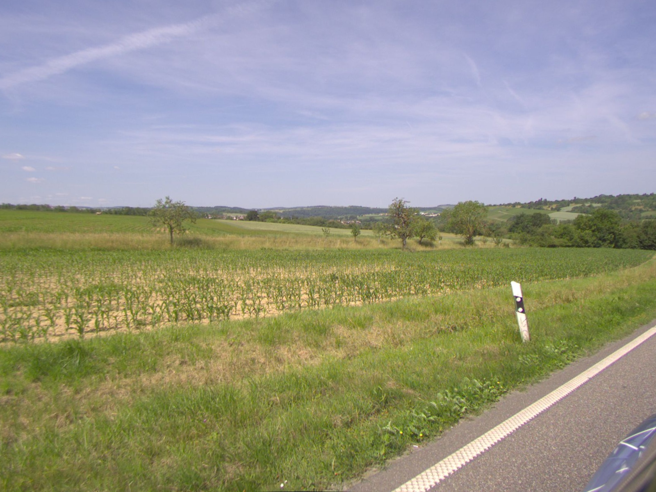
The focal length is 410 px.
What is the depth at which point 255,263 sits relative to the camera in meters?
22.3

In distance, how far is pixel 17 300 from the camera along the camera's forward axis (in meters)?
9.47

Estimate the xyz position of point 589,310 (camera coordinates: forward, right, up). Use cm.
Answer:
(915, 565, -133)

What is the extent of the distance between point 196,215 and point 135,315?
3196 centimetres

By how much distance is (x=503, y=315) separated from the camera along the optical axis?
918 centimetres

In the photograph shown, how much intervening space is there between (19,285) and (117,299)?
4.71m

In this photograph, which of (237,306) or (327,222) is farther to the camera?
(327,222)

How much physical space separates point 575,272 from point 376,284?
16564mm

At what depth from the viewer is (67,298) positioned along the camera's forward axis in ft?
30.6

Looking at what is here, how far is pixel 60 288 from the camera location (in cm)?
1084

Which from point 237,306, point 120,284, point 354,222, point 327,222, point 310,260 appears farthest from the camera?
point 354,222

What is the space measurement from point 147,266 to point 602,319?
57.3 feet

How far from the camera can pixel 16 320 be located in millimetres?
7477

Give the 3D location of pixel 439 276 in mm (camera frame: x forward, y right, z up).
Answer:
(18631, 4997, -1298)

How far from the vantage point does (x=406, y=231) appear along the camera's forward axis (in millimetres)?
49934

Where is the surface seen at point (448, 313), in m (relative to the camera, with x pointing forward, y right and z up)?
(9.80, 2.83, -1.54)

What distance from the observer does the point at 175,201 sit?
37.8 metres

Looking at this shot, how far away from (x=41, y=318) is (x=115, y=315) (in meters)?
1.62

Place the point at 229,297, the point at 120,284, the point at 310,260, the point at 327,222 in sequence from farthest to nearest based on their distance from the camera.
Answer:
the point at 327,222 → the point at 310,260 → the point at 120,284 → the point at 229,297

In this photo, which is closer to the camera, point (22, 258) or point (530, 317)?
point (530, 317)

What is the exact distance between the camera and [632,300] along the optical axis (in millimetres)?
10848

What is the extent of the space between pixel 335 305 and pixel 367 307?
746mm

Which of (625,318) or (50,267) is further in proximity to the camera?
(50,267)
